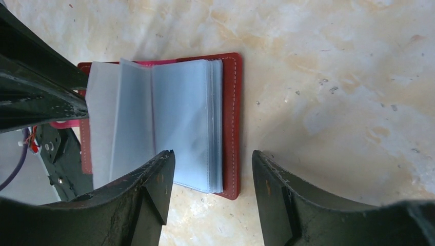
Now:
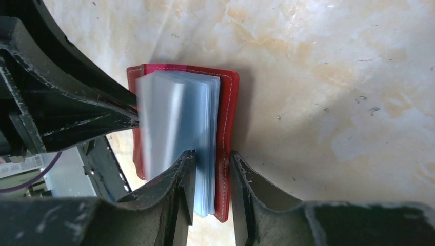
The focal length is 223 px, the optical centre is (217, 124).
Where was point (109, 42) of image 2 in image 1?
[86, 43]
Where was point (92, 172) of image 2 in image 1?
[60, 181]
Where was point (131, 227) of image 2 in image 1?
on the gripper
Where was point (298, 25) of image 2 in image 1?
[272, 24]
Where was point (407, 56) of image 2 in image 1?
[354, 46]
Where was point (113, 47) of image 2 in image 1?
[91, 49]
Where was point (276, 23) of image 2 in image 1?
[253, 23]
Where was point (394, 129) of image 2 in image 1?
[349, 103]
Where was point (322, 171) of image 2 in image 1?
[296, 146]
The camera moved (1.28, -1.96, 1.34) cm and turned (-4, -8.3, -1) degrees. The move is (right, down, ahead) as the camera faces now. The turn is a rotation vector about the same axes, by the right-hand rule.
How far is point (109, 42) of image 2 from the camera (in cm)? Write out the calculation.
Match in image 1: (86, 43)
Lens distortion: small
With the camera's turn undone = (86, 43) rotated by (4, 8.3, 1) degrees = (125, 29)
Parallax in x = 125 − 109 = 16 px
Pixels from centre = 125 − 217 = -92 px
Depth = (focal length × move right − pixels from centre × move ahead) / parallax = (223 × 1.28 − (-92) × 1.34) / 16 = (285.44 − (-123.28)) / 16 = 408.72 / 16 = 25.5 cm
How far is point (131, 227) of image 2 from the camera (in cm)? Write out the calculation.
Match in image 1: it moves with the camera, so can't triangulate
Estimated depth ≈ 4.5 cm
